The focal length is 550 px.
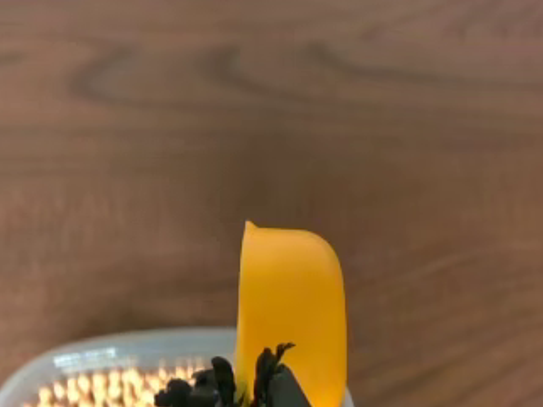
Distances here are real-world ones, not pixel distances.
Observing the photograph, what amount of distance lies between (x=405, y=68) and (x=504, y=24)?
0.098 metres

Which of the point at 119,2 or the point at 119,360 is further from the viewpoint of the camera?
the point at 119,2

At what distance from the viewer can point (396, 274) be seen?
0.345 metres

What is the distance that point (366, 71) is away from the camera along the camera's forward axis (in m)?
0.403

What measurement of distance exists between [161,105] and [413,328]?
0.215 metres

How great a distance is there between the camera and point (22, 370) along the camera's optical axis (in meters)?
0.225

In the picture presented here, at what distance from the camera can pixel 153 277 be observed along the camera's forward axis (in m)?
0.321

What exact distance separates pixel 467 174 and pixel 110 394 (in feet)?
0.885

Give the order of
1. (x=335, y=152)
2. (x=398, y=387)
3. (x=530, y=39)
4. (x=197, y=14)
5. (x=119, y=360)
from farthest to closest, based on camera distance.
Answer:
1. (x=530, y=39)
2. (x=197, y=14)
3. (x=335, y=152)
4. (x=398, y=387)
5. (x=119, y=360)

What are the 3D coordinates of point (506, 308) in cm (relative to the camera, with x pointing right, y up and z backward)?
(14.5, -6.5, -34.7)

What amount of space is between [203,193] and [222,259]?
4.5 centimetres

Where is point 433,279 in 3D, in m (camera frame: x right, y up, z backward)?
(0.100, -0.048, -0.348)

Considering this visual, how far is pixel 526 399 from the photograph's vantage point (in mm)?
326

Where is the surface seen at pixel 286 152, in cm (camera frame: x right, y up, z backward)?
(0.9, 3.3, -36.7)

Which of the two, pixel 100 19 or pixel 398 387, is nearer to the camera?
pixel 398 387

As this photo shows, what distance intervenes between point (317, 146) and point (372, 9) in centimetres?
13.0

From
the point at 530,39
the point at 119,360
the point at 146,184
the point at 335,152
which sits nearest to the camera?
the point at 119,360

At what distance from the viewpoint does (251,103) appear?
14.90 inches

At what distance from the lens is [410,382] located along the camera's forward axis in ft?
1.050

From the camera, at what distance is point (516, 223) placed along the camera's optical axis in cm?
37.2

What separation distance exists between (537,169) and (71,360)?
326 mm

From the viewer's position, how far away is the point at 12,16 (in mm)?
377

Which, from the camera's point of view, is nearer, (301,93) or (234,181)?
(234,181)
